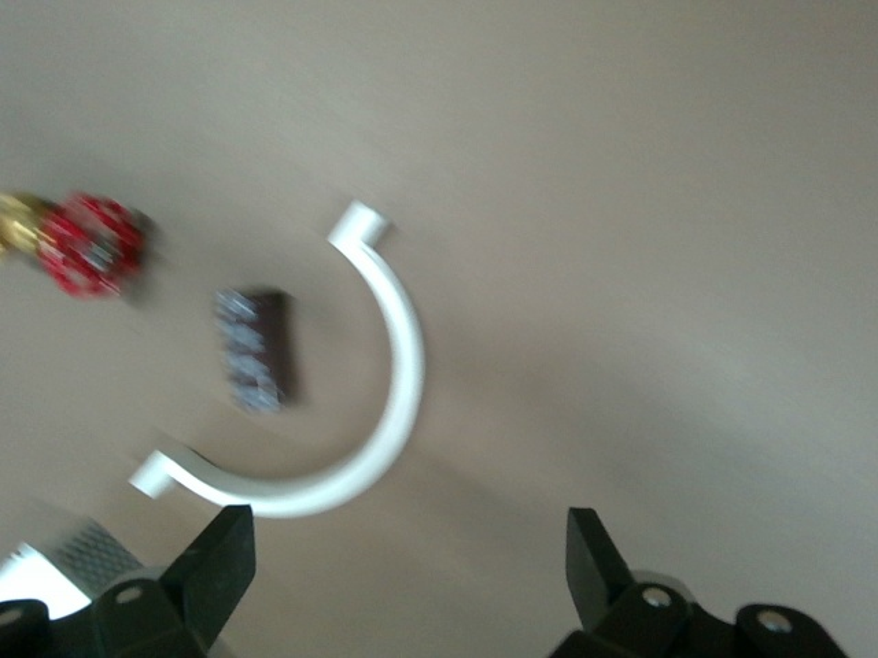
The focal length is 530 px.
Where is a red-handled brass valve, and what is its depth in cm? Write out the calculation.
Pixel: (87, 240)
Edge pixels: (72, 196), (72, 295)
Apparent size = 295 − 196 = 99 px
Real size ≈ 4.7 cm
Distance = focal length × real size ÷ apparent size = 530 × 4.7 ÷ 99 = 25.2 cm
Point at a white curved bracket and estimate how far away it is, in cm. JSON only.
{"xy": [309, 494], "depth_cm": 28.8}
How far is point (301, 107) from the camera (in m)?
0.274
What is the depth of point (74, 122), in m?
0.279
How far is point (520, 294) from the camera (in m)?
0.284
